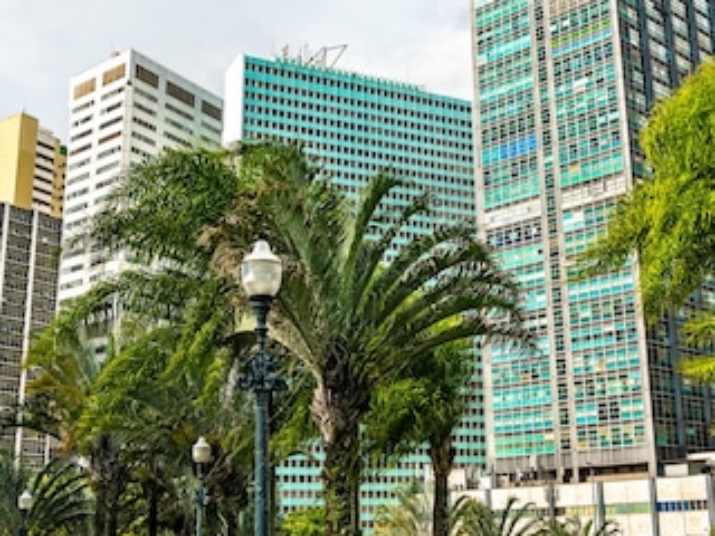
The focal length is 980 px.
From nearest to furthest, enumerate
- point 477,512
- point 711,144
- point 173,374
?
1. point 711,144
2. point 173,374
3. point 477,512

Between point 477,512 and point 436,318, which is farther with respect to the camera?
point 477,512

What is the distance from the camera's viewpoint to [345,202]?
804 inches

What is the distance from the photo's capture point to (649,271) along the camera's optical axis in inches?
649

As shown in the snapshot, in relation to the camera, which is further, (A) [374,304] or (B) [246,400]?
(B) [246,400]

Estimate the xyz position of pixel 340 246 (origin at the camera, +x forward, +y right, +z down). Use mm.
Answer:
(19040, -315, -419)

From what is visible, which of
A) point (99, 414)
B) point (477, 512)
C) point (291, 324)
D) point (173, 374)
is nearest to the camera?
point (291, 324)

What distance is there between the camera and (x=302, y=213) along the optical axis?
18.5 meters

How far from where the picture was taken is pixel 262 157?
20453 millimetres

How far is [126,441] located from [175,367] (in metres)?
13.7

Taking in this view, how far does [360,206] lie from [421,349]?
313 cm

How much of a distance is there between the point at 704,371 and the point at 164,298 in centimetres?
1312

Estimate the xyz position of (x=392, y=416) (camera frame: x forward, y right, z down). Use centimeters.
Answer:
(2691, 97, 405)

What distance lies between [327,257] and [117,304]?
10822 mm

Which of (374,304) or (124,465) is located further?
(124,465)

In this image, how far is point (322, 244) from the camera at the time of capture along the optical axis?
18354mm

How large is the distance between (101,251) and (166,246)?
8.10 feet

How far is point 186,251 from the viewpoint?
856 inches

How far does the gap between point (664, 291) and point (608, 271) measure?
1923mm

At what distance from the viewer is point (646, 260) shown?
16659mm

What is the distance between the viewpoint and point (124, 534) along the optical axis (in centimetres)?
5563

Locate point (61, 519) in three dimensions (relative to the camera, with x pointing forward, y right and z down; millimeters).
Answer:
(43438, -12619, 10721)

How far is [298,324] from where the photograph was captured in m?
18.6
